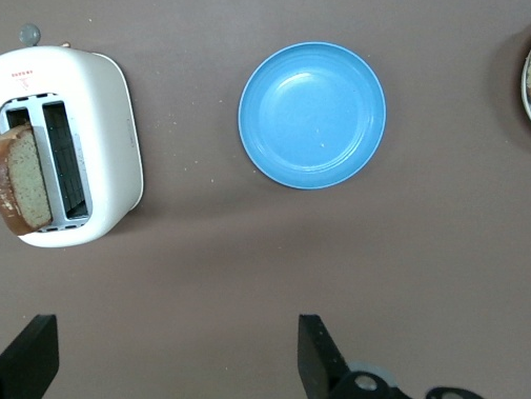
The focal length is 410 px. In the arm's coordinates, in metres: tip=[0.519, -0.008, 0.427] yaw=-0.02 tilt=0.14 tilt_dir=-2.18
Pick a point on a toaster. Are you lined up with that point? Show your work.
Toaster: at (67, 91)
Where the gripper would land: (221, 149)
Offset right in the picture ≈ -0.155 m
Offset up in the picture ≈ 0.091 m
Picture right, in the arm's axes = (cos(yaw), sin(yaw)) = (cos(-0.02), sin(-0.02)) = (1.000, -0.020)
Picture up, in the arm's axes = (-sin(yaw), cos(yaw)) = (0.020, 1.000)
Move = offset right × picture right + offset up × picture up = -0.155 × (1.000, -0.020) + 0.091 × (0.020, 1.000) = (-0.153, 0.094) m
New position = tip + move = (0.519, -0.008) + (-0.153, 0.094) = (0.366, 0.086) m
Length of the move = √((-0.153)² + 0.094²) = 0.180 m
Lined up (within 0.02 m)? 0.180 ≥ 0.02, so no
